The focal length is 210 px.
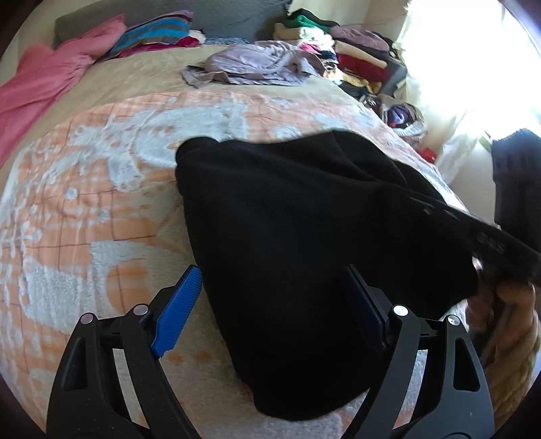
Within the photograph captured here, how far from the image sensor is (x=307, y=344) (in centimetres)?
9.3

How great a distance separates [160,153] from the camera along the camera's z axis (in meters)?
0.249

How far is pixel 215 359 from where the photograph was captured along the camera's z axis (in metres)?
0.124

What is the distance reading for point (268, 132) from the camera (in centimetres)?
33.3

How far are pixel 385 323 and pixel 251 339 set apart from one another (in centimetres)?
7.0

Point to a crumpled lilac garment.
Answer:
[250,65]

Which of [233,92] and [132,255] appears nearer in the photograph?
[132,255]

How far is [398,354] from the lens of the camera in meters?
0.045

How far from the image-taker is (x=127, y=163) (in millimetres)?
225

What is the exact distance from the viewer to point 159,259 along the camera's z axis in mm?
164

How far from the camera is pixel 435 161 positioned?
3.664ft

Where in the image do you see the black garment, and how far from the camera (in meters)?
[303, 242], 0.128 meters

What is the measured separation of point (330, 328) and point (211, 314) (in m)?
0.095

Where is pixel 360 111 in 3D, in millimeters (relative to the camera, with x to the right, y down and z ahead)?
(286, -326, 552)

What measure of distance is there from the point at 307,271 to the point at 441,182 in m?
0.517

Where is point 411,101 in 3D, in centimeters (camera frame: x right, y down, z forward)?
(117.4, -94.4, 124.2)

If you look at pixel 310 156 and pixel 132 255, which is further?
pixel 310 156

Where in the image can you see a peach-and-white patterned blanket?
[84,202]

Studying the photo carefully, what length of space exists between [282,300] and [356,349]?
0.053 metres

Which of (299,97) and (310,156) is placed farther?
(299,97)
